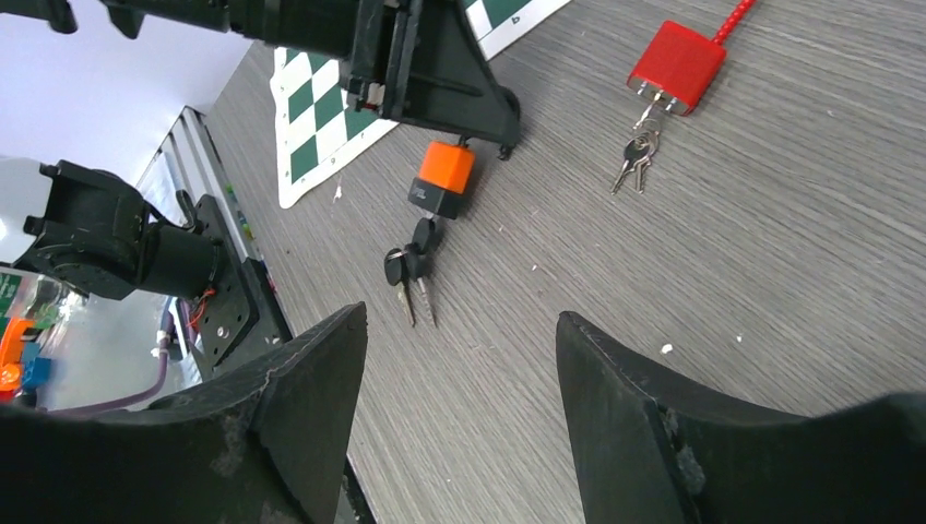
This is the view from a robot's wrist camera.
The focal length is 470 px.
[request] To slide the key at (396, 268) until it touches the red lock at (673, 73), which way, right or left, must the key at (396, 268) be pushed as seen in the image? Return JSON.
[reply] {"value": "right"}
[request] In pixel coordinates where y counts downward from the top row, which of the red lock at (673, 73) or the key at (396, 268) has the smaller y value? Return JSON.
[reply] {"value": "the red lock"}
[request] From the viewpoint of someone standing in front of the camera but facing away from the lens, on which side, right or left, does the red lock at (673, 73) sit relative to the key at (396, 268)? Return JSON.
[reply] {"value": "right"}
